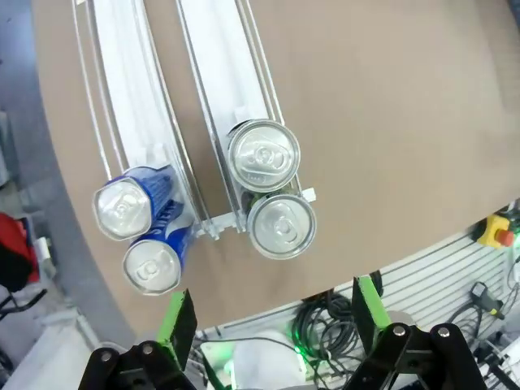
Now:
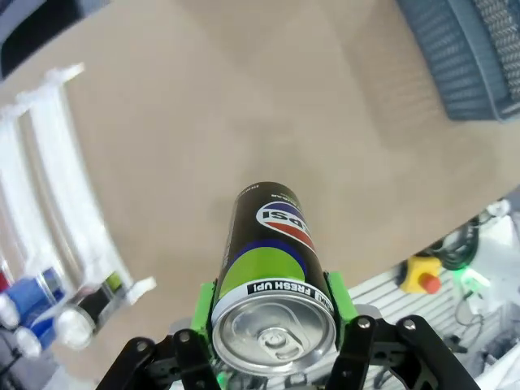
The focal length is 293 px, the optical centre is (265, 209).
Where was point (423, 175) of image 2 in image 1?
out of view
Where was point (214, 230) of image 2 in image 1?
[389, 144]
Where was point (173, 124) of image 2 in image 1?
[363, 31]
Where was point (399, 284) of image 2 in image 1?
[476, 239]
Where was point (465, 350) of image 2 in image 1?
[503, 317]
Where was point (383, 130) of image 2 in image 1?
[504, 94]
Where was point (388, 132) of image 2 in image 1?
[506, 97]
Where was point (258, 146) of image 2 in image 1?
[431, 76]
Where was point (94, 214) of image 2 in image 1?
[259, 100]
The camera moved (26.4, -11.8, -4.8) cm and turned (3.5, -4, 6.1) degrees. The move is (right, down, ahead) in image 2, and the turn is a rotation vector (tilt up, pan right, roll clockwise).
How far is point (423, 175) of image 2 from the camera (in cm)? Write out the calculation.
In image 1: out of view, so can't triangulate
Estimated depth ≈ 43.5 cm
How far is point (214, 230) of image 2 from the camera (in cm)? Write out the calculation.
In image 1: (389, 144)
Lens distortion: too large to triangulate
Estimated depth ≈ 42.2 cm
